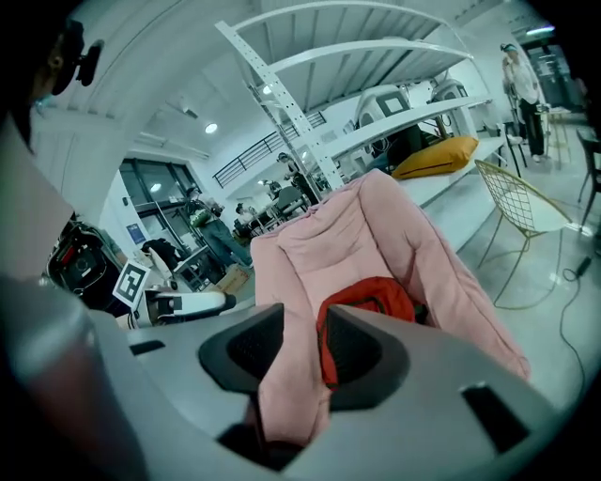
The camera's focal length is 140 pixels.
**Question:** Could you tell me how far apart the point at (381, 147) and the point at (196, 220) really are?
**Answer:** About 241.7 cm.

**Question:** What's the depth to the point at (381, 147)?
**Answer:** About 109.9 cm.

**Question:** At what distance from the camera does the point at (401, 165) appear?
**Answer:** About 81.8 cm.

**Question:** Find the depth of the point at (200, 225).
**Answer:** About 181.1 cm.

